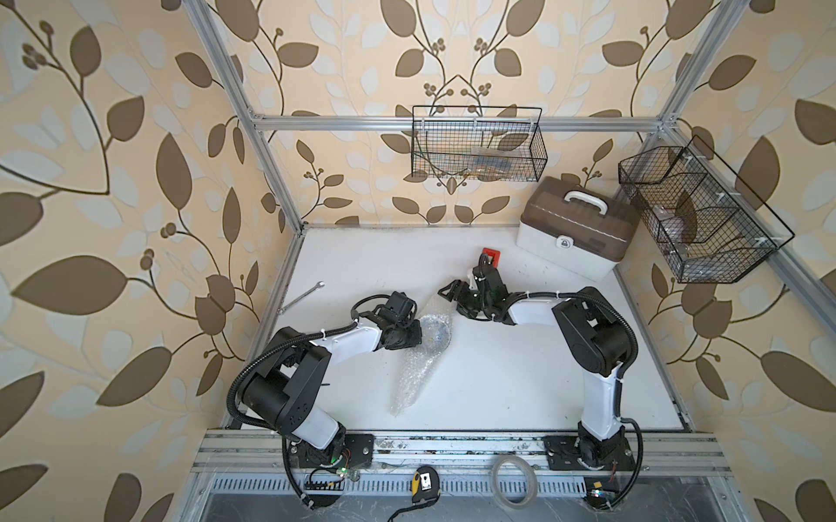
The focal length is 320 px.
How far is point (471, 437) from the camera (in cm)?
78.1
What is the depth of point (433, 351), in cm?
85.5
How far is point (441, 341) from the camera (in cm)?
90.4
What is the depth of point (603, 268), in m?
0.965
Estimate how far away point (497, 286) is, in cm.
80.0
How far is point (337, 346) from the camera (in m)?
0.523
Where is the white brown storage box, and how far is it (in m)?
(584, 231), 0.931 m
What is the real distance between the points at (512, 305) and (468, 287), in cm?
20.1
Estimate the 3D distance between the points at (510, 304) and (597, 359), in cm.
22.9
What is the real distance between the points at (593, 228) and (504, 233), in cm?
34.2
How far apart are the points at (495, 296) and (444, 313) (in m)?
0.181
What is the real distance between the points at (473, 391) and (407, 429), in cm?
19.2
